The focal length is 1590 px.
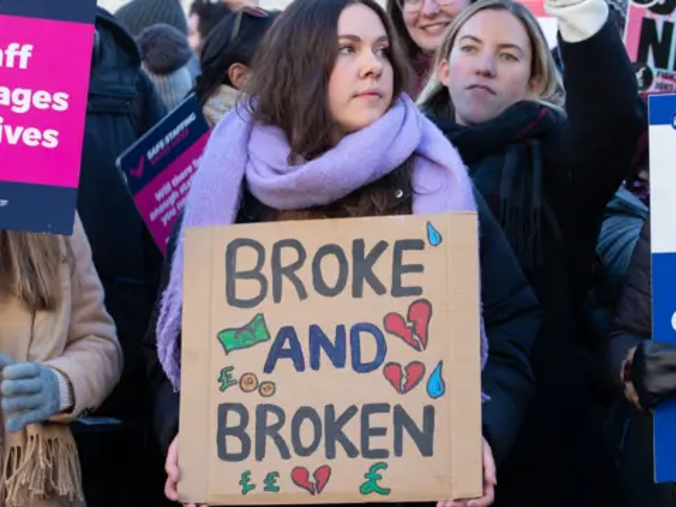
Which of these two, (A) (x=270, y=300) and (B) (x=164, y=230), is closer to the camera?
(A) (x=270, y=300)

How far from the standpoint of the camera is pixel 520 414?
3703 millimetres

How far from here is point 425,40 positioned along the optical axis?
5095mm

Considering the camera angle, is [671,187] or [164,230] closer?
[671,187]

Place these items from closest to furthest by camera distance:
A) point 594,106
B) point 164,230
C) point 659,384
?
1. point 659,384
2. point 594,106
3. point 164,230

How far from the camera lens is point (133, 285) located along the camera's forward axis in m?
5.13

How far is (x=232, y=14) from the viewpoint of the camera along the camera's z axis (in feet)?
17.2

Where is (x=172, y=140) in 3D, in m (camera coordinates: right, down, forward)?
(-0.51, -0.35, 4.95)

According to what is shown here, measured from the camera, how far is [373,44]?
3.85 meters

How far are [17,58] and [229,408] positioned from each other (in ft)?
3.49

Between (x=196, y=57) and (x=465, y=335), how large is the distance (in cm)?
423

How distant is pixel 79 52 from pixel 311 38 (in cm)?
58

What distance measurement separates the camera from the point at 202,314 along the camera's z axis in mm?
3573

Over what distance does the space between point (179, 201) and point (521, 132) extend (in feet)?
3.82

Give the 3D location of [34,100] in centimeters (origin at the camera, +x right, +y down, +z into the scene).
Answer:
(-74, -37, 389)

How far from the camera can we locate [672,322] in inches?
140

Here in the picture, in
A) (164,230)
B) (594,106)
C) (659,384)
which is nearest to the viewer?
(659,384)

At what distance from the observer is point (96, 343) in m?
4.17

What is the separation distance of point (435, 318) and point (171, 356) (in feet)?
2.14

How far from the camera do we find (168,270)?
3.85 metres

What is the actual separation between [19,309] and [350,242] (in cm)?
97

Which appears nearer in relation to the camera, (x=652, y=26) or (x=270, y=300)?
(x=270, y=300)

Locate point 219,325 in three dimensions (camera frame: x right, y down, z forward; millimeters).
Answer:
(-265, 161, 3556)
